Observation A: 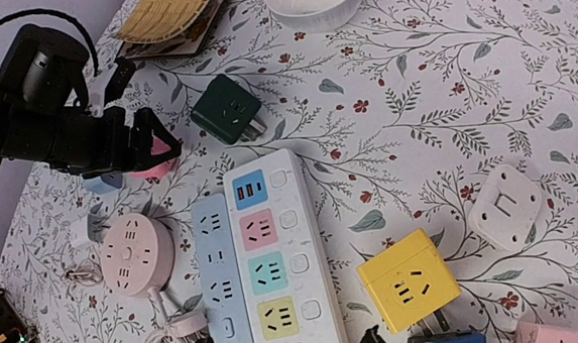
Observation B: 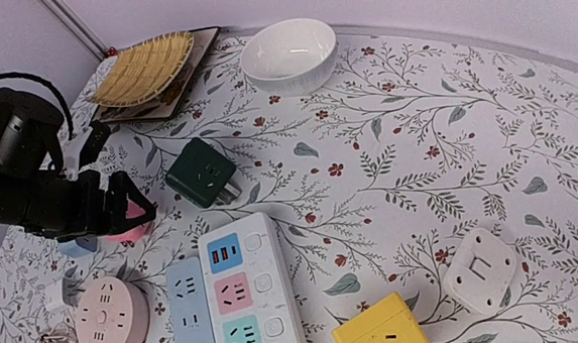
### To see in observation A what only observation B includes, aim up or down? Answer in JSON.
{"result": "up"}

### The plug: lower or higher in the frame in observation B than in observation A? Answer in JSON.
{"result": "lower"}

